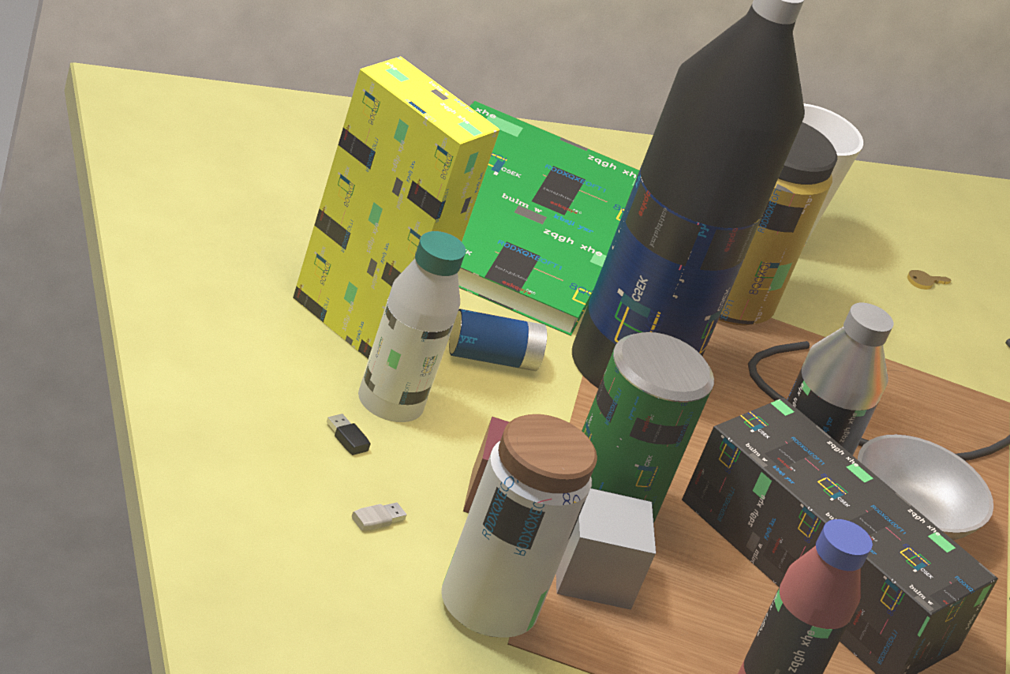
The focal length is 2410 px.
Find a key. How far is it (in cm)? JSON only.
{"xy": [925, 279], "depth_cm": 191.5}
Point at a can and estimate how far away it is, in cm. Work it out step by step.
Position in the image: (646, 415)
Edge pixels: (610, 491), (676, 339)
Size in the image = √((676 - 610)² + (491 - 339)²) = 166 px
Actual size ≈ 10.5 cm
Distance from the camera = focal length · actual size / size in the image = 2410 · 10.5 / 166 = 152.4 cm
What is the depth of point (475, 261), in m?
1.727
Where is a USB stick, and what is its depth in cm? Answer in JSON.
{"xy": [349, 434], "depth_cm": 154.6}
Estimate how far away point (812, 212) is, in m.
1.735
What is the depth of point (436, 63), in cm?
202.0
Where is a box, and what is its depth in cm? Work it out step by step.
Position in the image: (813, 481)
Edge pixels: (710, 435), (960, 646)
Size in the image = √((960 - 710)² + (646 - 435)²) = 327 px
Actual size ≈ 20.9 cm
Distance from the camera = focal length · actual size / size in the image = 2410 · 20.9 / 327 = 154.0 cm
